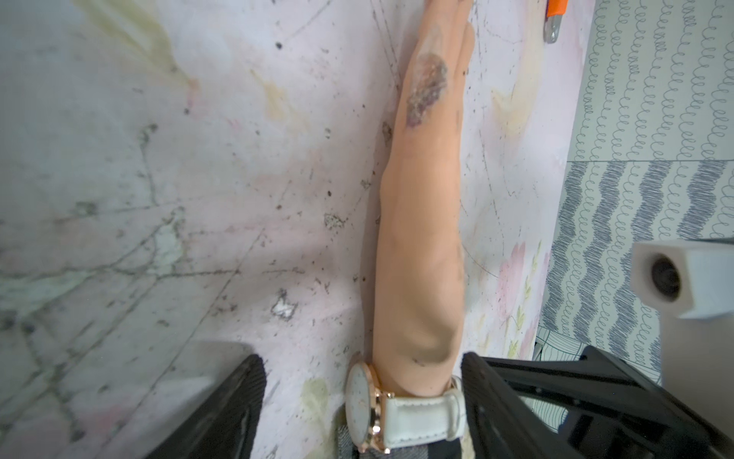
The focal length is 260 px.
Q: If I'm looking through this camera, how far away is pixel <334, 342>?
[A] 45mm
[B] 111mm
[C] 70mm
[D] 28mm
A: B
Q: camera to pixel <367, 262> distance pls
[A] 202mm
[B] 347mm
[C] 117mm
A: C
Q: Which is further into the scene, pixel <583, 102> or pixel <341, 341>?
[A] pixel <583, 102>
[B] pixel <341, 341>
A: A
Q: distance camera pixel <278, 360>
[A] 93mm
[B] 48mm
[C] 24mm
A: A
